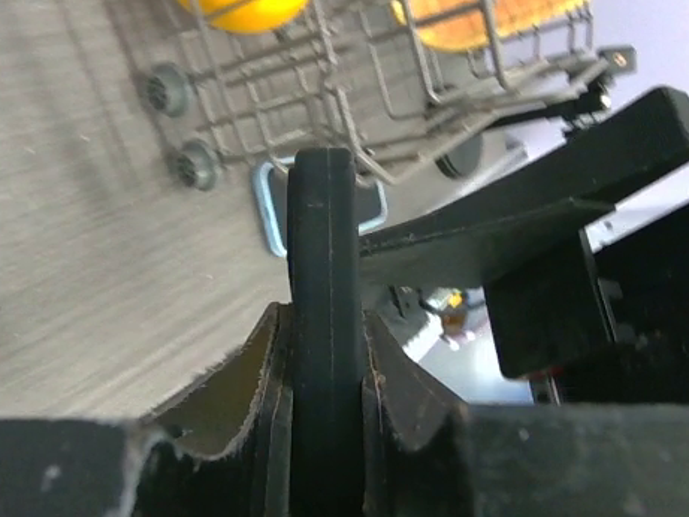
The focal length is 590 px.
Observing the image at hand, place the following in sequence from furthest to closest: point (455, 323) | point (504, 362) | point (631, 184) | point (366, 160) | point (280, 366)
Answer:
1. point (455, 323)
2. point (366, 160)
3. point (504, 362)
4. point (631, 184)
5. point (280, 366)

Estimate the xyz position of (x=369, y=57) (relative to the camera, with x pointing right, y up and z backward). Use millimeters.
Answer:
(25, 200, -577)

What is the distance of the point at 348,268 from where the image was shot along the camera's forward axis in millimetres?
108

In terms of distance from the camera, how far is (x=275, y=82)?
1.556 feet

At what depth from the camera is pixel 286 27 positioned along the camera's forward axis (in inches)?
18.31

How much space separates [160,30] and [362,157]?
194 millimetres

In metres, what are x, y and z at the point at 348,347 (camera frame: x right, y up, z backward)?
(0.001, -0.015, -0.101)

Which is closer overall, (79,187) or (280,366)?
(280,366)

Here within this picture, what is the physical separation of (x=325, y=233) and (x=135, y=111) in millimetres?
309

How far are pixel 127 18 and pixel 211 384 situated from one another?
0.35 metres

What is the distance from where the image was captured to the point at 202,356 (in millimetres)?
408

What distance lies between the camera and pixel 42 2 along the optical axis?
331 millimetres

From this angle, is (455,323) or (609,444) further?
(455,323)

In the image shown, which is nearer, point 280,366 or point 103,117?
point 280,366

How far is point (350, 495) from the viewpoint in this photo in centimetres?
9.1

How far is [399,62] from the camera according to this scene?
61.9 cm

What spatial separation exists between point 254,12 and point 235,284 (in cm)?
19.2

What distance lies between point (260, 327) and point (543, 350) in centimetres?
12.6

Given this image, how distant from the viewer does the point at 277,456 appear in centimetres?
7.7

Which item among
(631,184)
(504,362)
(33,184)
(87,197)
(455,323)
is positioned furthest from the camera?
(455,323)

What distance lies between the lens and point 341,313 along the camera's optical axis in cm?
10.4

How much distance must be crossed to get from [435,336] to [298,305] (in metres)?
0.56

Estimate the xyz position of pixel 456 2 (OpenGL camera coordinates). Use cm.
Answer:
(10.2, 23.3, -52.4)
